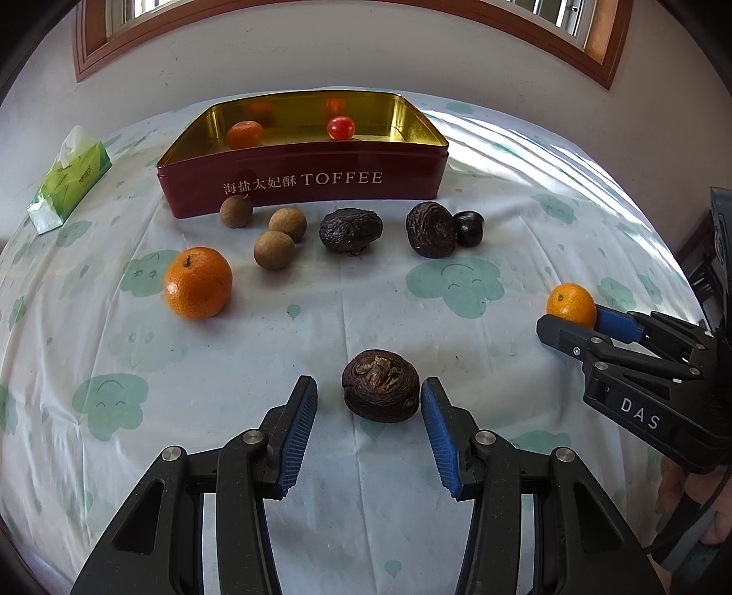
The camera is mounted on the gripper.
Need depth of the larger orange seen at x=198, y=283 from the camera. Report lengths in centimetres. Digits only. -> 12.4
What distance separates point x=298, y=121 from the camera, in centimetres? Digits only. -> 28.9
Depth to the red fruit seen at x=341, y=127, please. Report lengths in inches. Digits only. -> 10.0
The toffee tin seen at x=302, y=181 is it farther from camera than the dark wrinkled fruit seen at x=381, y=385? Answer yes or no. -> yes
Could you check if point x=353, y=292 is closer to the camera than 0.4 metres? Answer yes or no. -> yes
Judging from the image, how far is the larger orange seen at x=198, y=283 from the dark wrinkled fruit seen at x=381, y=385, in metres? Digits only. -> 0.103
